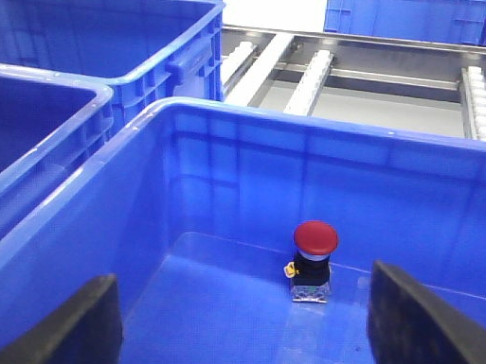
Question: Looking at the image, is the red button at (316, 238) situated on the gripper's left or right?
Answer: Right

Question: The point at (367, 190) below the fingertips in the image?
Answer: No

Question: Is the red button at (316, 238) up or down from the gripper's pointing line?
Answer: Down

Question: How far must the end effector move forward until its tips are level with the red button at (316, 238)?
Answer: 0.248 meters

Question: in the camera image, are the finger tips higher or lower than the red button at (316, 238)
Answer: Lower

